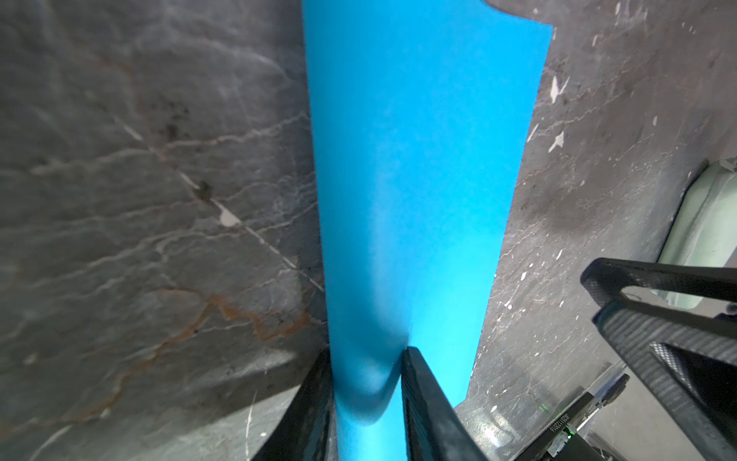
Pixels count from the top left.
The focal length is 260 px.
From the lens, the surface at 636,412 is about 54.5 centimeters away.
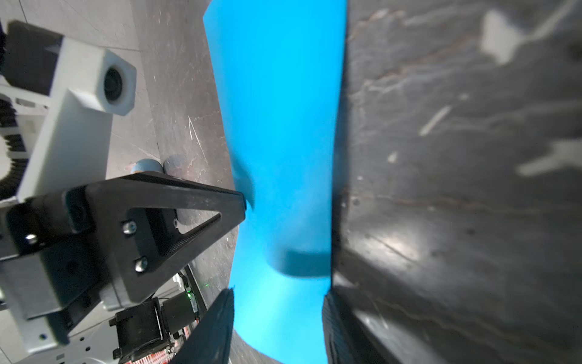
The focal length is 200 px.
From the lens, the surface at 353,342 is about 6.2 centimeters away.
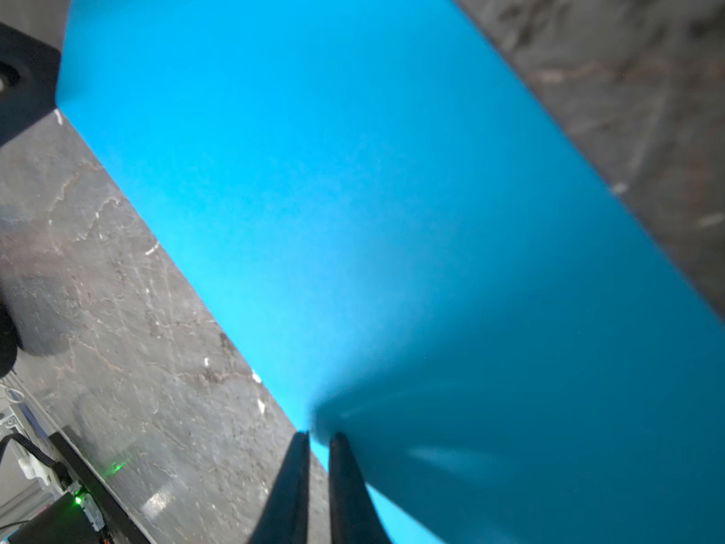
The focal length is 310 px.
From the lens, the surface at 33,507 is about 43.9 centimeters away.
